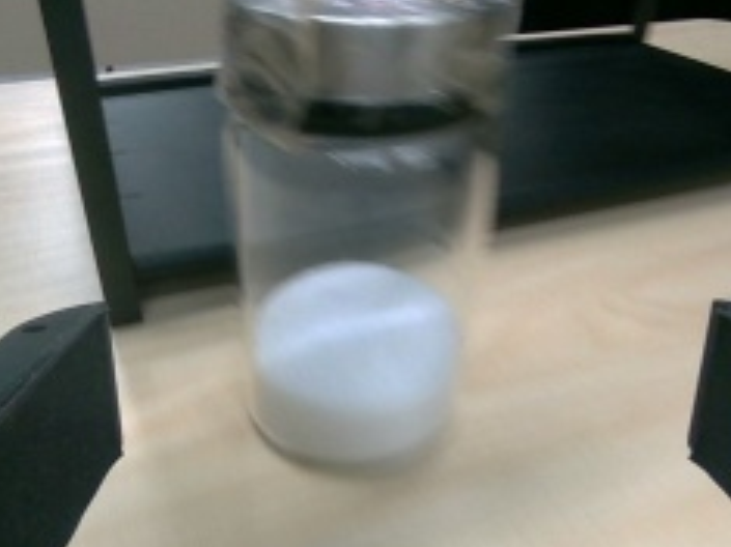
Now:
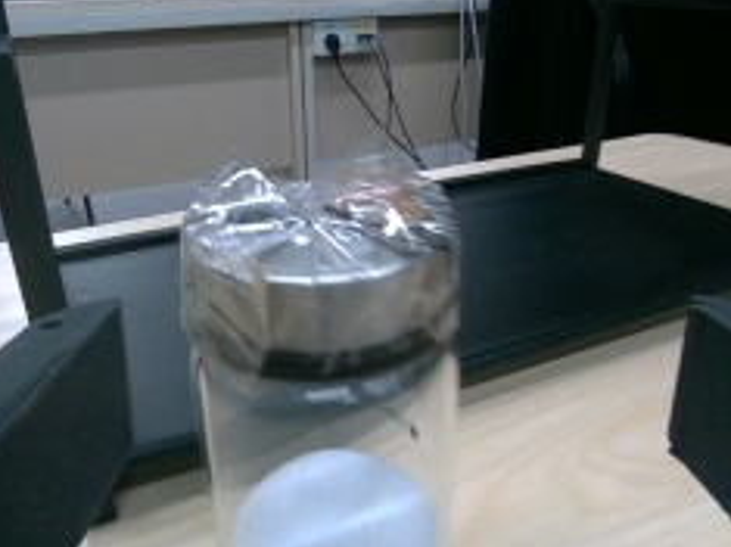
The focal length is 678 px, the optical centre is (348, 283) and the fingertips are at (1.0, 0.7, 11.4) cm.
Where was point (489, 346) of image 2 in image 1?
[521, 191]
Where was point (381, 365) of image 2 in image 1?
[422, 125]
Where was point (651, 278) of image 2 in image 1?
[691, 145]
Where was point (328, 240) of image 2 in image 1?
out of view
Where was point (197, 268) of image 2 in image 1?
[241, 14]
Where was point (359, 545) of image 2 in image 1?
[381, 341]
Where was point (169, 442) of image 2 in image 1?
[200, 252]
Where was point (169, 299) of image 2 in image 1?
[203, 136]
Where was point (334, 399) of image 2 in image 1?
[372, 164]
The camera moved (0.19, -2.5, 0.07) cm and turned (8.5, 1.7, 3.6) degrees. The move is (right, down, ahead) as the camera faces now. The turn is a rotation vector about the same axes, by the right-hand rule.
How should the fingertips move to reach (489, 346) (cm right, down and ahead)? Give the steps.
Same point in image 1: (521, 191)
Lens distortion: small
With the camera's turn undone = (521, 191) rotated by (-8.5, -1.7, -3.6) degrees = (495, 283)
Disparity in y = 283 − 346 = -63 px
Pixels from centre = 283 − 283 = 0 px
Depth = (focal length × move down − pixels from centre × move ahead) / disparity = (678 × (-2.5) − 0 × 0.07) / (-63) = (-1695 − 0) / (-63) = -1695 / (-63) = 26.9 cm
Right of the camera = (x − centre x) × depth / focal length = (489 − 348) × 26.9 / 678 = 5.6 cm
Down from the camera = (y − centre y) × depth / focal length = (346 − 283) × 26.9 / 678 = 2.5 cm
Offset = (right, down, depth) − fingertips = (5.6, 2.5, 26.9) − (1.0, 0.7, 11.4) = (4.6, 1.8, 15.5) cm
If I closed now, would that point be between the fingertips? no
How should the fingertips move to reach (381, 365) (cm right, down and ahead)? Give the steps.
Same point in image 1: (422, 125)
Lens distortion: small
With the camera's turn undone = (422, 125) rotated by (-8.5, -1.7, -3.6) degrees = (394, 225)
Disparity in y = 225 − 365 = -140 px
Pixels from centre = 225 − 283 = -58 px
Depth = (focal length × move down − pixels from centre × move ahead) / disparity = (678 × (-2.5) − (-58) × 0.07) / (-140) = (-1695 − (-4.06)) / (-140) = -1690.94 / (-140) = 12.1 cm
Right of the camera = (x − centre x) × depth / focal length = (381 − 348) × 12.1 / 678 = 0.6 cm
Down from the camera = (y − centre y) × depth / focal length = (365 − 283) × 12.1 / 678 = 1.5 cm
Offset = (right, down, depth) − fingertips = (0.6, 1.5, 12.1) − (1.0, 0.7, 11.4) = (-0.4, 0.8, 0.7) cm
If I closed now, would that point be between the fingertips? yes
